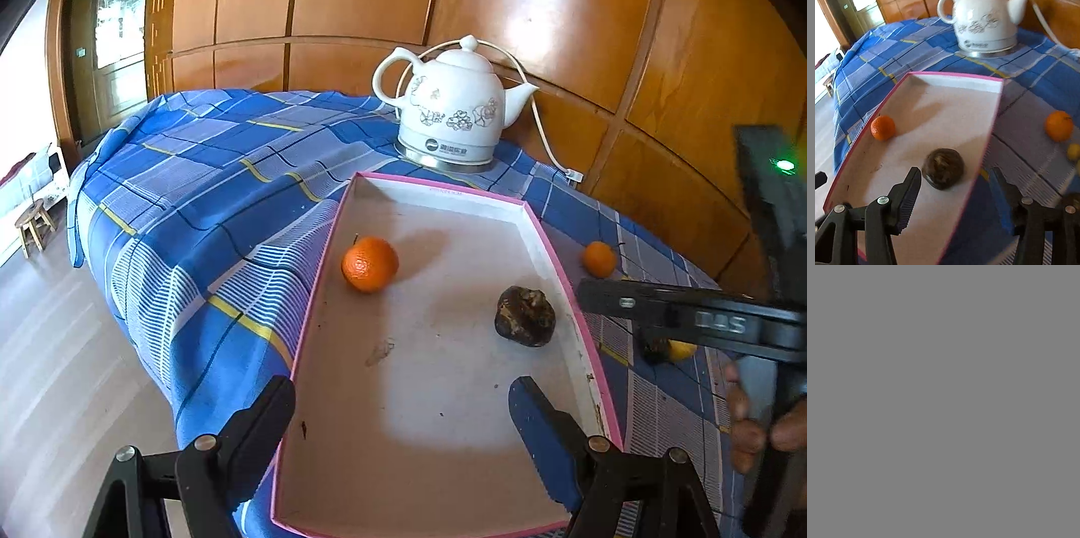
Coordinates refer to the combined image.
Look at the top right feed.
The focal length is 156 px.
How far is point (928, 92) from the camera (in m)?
0.282
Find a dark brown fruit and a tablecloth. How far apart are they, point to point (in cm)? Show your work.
Dark brown fruit: pixel (944, 168), depth ≈ 16.3 cm
Tablecloth: pixel (1046, 84), depth ≈ 24.0 cm
Gap in the image plane ≈ 21.7 cm
Depth gap = 24.0 − 16.3 = 7.7 cm
Distance = √(gap in the image plane² + depth gap²) = √(21.7² + 7.7²) = 23.0 cm
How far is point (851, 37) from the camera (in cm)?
276.8
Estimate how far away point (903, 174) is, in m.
0.195
